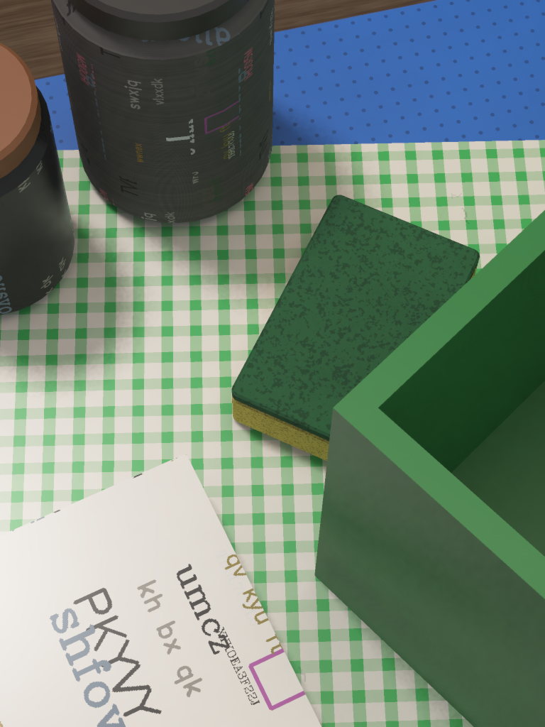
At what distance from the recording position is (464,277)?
668mm

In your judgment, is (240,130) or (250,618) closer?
(250,618)

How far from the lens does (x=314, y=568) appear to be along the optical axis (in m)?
0.644

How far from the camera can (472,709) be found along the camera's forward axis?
0.601 meters

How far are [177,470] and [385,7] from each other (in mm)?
540

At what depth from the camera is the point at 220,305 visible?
694 millimetres

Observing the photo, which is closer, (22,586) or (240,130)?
(22,586)

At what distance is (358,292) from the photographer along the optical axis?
665mm

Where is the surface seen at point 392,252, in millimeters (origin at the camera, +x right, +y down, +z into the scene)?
(51, -47, 673)

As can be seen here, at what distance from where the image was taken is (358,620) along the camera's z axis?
24.99 inches

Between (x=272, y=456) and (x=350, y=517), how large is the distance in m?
0.117

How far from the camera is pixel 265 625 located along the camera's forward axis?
1.968ft

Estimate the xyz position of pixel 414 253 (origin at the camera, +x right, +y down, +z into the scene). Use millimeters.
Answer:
(60, -46, 673)

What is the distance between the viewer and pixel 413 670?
626mm

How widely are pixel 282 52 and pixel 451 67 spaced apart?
0.080 metres

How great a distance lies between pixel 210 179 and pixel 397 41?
0.454 feet

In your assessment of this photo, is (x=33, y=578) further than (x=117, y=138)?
No

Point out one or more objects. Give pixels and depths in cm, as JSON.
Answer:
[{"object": "sponge", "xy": [343, 318], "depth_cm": 66.0}]
